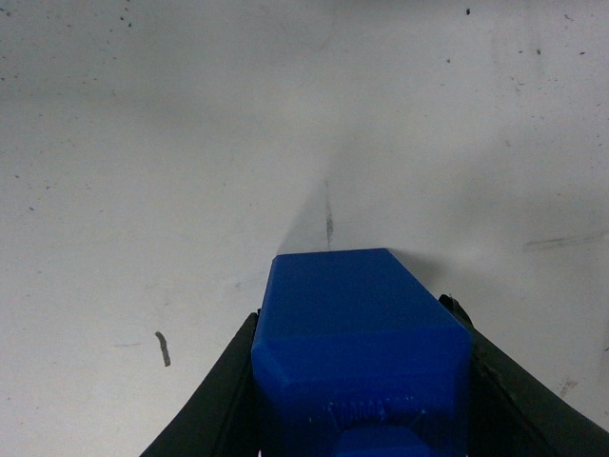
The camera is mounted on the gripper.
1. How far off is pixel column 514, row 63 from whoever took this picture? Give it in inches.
5.3 in.
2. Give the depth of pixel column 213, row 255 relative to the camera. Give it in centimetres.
13.9 cm, roughly.
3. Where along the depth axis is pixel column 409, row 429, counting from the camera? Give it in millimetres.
65 mm or so.
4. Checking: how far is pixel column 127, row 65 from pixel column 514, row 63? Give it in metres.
Around 0.134 m.
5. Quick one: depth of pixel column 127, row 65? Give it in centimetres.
12.6 cm, roughly.
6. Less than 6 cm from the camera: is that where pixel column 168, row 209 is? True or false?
False.
